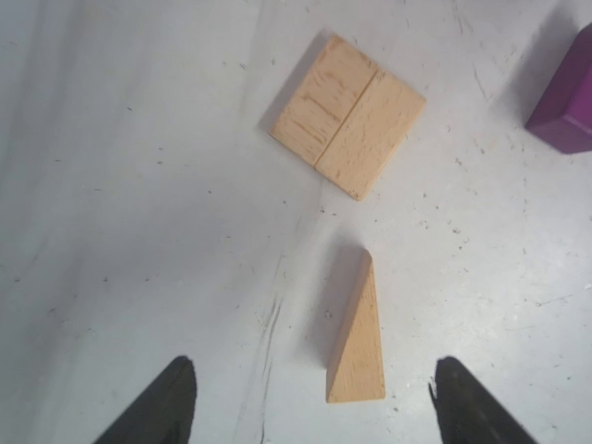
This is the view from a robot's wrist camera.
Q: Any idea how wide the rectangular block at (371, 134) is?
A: about 28 mm
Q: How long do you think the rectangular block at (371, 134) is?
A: about 57 mm
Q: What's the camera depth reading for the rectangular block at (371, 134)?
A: about 166 mm
